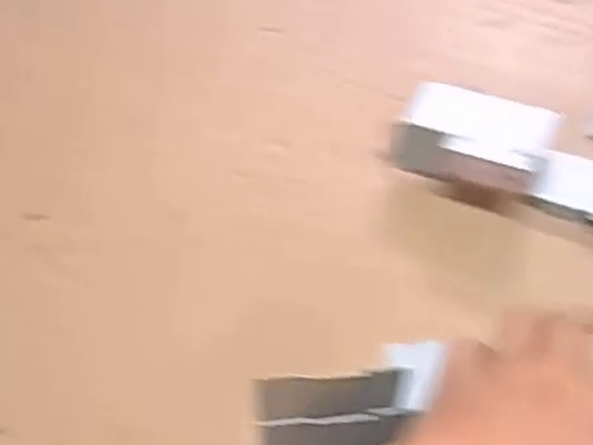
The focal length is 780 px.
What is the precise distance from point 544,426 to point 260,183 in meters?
0.381

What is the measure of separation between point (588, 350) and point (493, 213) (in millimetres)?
265

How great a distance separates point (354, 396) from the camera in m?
0.408

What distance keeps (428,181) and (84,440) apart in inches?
12.96

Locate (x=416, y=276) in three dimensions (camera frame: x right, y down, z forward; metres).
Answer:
(0.091, 0.041, 0.589)

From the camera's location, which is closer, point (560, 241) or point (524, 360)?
point (524, 360)

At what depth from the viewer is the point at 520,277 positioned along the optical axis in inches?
22.48

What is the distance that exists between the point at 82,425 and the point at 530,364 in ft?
0.991

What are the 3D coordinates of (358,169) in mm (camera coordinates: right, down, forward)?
(51, -44, 645)

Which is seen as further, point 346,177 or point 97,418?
point 346,177

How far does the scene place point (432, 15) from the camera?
81.9 centimetres

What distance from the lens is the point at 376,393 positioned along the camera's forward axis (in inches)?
16.13

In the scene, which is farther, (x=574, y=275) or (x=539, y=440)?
(x=574, y=275)

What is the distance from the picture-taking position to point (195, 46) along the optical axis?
32.00 inches

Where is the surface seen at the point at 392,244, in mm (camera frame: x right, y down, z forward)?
(74, 17, 606)

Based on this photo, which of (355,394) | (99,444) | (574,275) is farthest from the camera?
(574,275)

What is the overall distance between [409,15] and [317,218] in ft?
1.046

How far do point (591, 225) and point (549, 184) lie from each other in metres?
0.046

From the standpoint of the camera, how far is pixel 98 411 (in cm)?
51.3

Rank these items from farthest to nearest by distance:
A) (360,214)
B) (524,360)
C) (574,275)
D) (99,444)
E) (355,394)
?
(360,214) → (574,275) → (99,444) → (355,394) → (524,360)

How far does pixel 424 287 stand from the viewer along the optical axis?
1.913ft

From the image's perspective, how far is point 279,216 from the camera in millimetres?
620

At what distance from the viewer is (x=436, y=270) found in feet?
1.931
